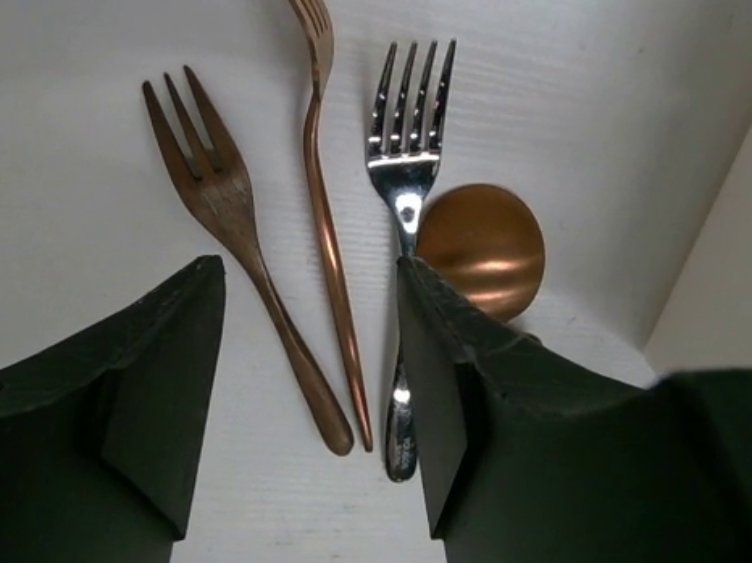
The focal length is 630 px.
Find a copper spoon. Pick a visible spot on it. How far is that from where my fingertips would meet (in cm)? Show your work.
Where the fingertips would meet: pixel (305, 270), depth ≈ 14.9 cm
Copper spoon: pixel (481, 239), depth ≈ 23.3 cm
Ahead = object depth - fingertip depth = 23.3 - 14.9 = 8.4 cm
Right of the fingertips ≈ 6.1 cm
Down from the fingertips ≈ -0.2 cm
Straight-line distance = sqrt(ahead^2 + right^2 + down^2) = sqrt(8.4^2 + 6.1^2 + (-0.2)^2) = 10.4 cm
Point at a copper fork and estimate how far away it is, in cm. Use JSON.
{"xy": [310, 7], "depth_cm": 19.2}
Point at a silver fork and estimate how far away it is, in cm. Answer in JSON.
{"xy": [402, 152], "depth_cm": 21.9}
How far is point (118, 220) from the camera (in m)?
0.21
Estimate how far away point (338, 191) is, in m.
0.22
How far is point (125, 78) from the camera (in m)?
0.20
